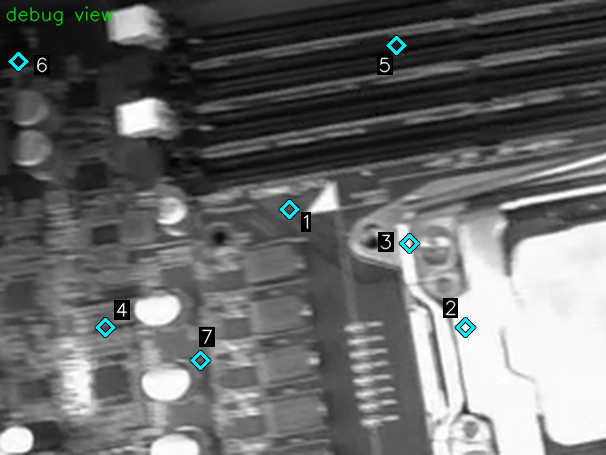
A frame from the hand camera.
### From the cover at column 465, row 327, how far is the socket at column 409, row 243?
That's roughly 0.8 in.

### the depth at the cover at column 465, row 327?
7.0 in.

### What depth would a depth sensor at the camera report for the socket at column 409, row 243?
About 7.3 in.

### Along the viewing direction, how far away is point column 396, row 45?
That's 7.6 in.

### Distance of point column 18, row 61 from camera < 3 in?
no

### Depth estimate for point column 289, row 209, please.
About 7.6 in.

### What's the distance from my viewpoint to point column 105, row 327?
The camera is 7.6 in from point column 105, row 327.

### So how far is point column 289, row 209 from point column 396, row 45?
They're about 1.7 in apart.

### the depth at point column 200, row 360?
7.4 in or so.

